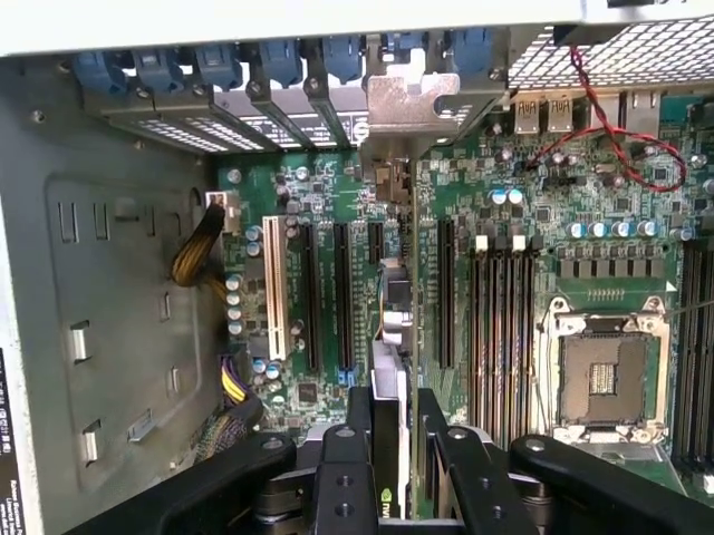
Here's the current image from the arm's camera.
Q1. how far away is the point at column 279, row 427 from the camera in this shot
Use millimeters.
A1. Approx. 282 millimeters

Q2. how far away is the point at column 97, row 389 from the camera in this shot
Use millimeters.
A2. Approx. 163 millimeters

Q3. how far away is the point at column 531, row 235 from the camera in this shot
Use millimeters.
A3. Approx. 258 millimeters

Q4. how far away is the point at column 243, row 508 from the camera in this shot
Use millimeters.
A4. Approx. 94 millimeters

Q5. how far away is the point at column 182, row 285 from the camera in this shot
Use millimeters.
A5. Approx. 218 millimeters

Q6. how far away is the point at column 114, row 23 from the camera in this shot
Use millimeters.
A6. Approx. 110 millimeters

